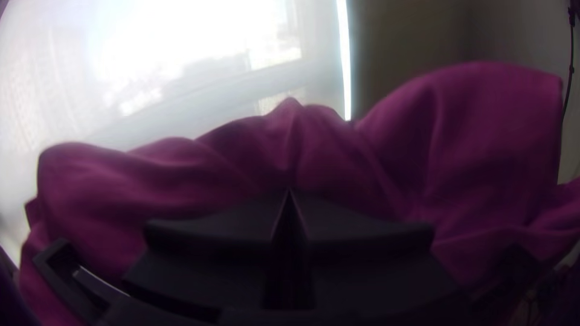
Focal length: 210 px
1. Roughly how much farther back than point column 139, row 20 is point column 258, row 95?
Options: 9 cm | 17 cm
17 cm
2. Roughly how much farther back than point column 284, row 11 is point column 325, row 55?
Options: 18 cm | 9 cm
9 cm
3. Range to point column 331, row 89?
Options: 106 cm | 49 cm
49 cm
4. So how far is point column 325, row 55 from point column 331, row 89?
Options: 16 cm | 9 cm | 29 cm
9 cm
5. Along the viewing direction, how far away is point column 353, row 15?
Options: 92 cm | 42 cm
42 cm
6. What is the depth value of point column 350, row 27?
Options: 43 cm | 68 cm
43 cm
